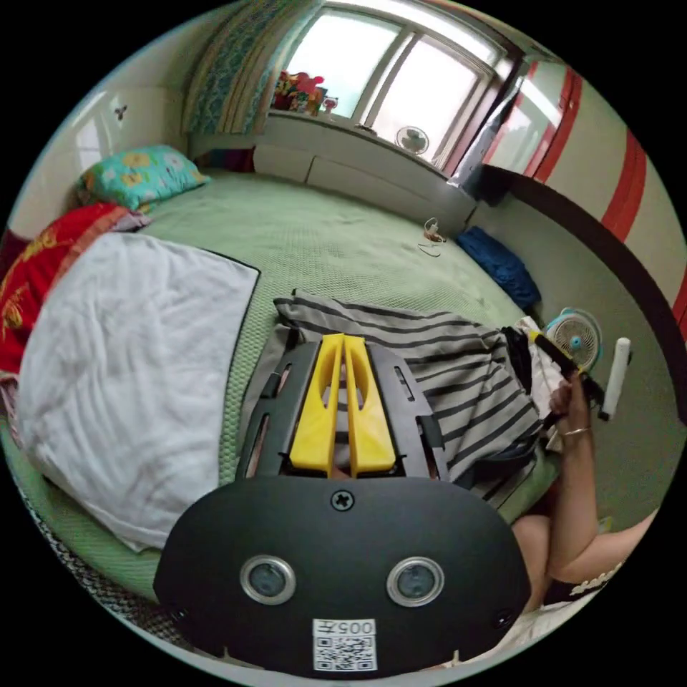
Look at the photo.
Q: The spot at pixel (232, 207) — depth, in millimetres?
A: Its depth is about 488 mm.
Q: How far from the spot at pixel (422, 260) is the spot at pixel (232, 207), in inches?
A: roughly 27.0 in
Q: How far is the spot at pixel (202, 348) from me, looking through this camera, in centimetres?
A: Maybe 18.4 cm.
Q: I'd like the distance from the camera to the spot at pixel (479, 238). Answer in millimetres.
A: It's 1139 mm away.
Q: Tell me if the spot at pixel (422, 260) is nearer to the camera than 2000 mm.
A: yes
